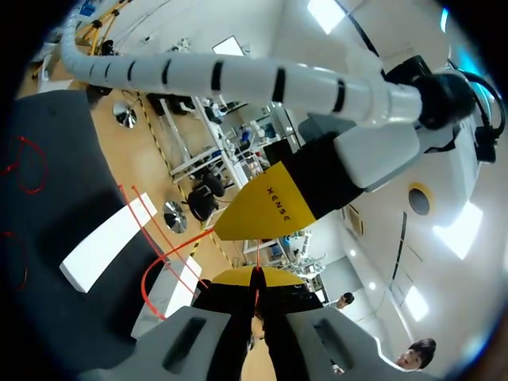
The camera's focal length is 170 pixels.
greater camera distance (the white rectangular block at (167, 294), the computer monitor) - The computer monitor.
